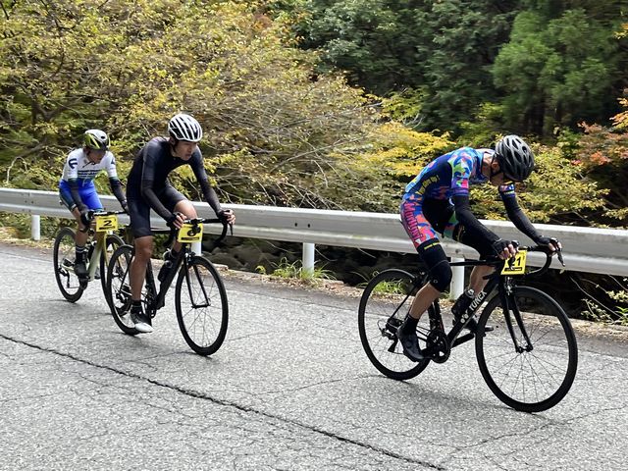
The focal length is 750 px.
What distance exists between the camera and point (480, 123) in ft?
68.6

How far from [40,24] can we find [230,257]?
6899 mm

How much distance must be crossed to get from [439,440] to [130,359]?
279 cm

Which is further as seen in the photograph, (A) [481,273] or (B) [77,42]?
(B) [77,42]

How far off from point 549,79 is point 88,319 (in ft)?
46.2

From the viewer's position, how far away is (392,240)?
883cm

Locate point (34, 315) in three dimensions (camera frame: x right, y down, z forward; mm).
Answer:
(-2824, 809, 7609)

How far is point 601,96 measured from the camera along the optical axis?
58.1 feet

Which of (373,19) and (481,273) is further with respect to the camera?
(373,19)

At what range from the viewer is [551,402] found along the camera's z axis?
473 centimetres

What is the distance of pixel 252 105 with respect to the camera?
59.4 ft

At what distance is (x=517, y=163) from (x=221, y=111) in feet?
46.1

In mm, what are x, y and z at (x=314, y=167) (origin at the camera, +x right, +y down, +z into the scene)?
(12, -1684, 18578)

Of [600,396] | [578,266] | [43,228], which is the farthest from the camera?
[43,228]

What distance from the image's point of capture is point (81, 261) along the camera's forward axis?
835 centimetres

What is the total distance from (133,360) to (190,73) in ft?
40.8

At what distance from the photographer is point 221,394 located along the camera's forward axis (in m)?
5.09

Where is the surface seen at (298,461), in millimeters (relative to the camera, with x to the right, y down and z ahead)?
(-80, 1187, 3947)

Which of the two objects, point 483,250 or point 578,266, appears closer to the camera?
point 483,250

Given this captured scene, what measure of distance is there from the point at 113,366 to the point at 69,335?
1.21 meters

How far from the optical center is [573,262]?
727 centimetres

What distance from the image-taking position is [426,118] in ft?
75.2

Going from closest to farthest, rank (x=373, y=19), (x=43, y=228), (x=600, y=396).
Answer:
(x=600, y=396) < (x=43, y=228) < (x=373, y=19)
